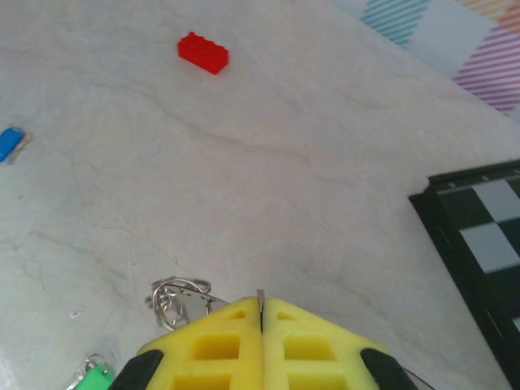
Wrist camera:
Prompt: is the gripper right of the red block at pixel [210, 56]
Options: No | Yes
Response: Yes

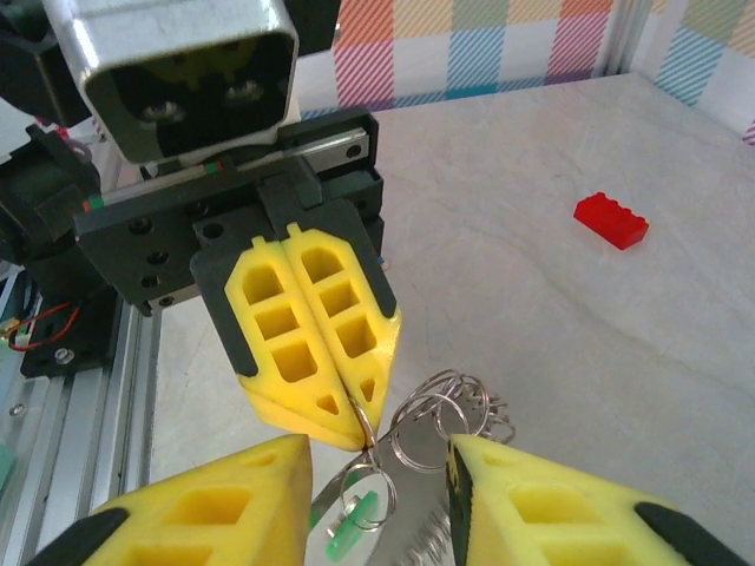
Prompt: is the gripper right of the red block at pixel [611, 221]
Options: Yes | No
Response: No

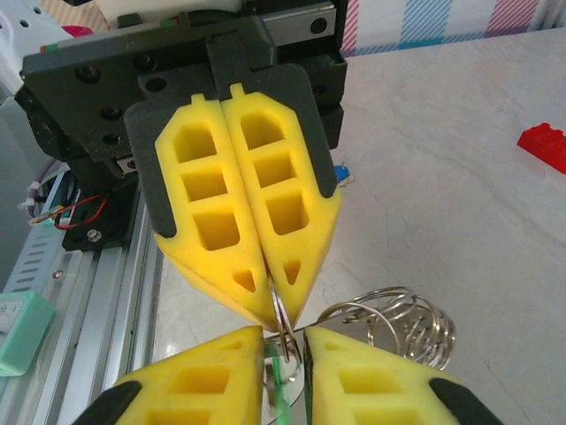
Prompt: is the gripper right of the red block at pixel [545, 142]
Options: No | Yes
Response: No

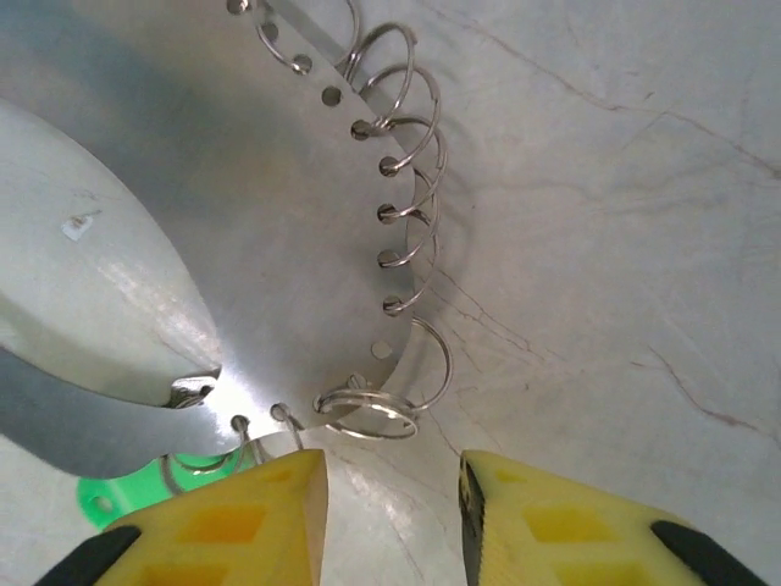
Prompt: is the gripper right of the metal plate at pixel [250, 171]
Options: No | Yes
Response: Yes

